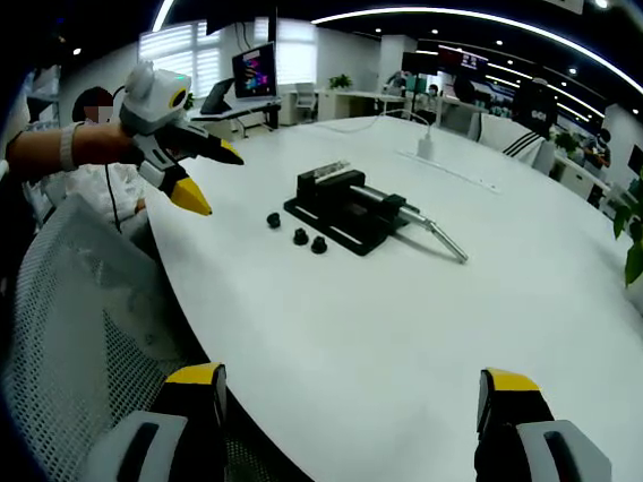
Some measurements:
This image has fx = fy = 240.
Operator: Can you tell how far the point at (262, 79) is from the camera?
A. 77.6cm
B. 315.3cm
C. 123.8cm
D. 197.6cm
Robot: A
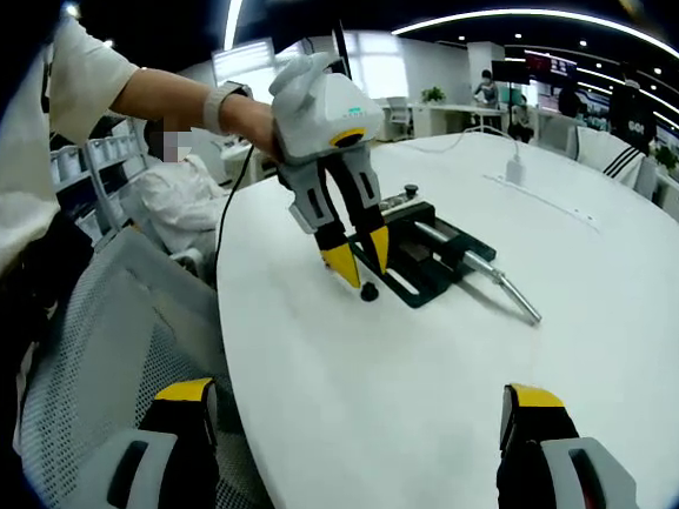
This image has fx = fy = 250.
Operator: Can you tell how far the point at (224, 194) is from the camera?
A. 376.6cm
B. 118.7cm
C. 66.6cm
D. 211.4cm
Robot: B
